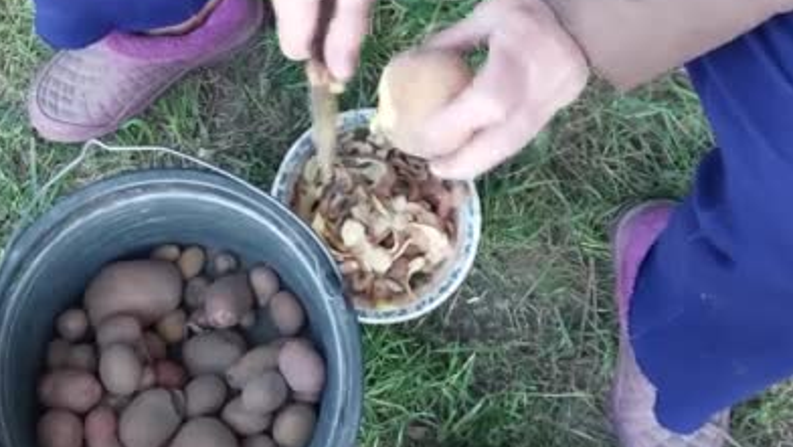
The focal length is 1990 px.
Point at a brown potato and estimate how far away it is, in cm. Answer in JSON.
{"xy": [134, 290], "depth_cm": 146.7}
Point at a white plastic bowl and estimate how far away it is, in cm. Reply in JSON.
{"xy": [442, 276], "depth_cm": 150.1}
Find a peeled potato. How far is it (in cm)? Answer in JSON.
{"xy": [417, 94], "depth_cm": 117.6}
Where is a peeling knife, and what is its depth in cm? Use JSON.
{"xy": [322, 90], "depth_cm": 129.4}
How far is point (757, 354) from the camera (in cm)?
124.7
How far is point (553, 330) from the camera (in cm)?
159.4
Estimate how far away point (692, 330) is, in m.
1.280
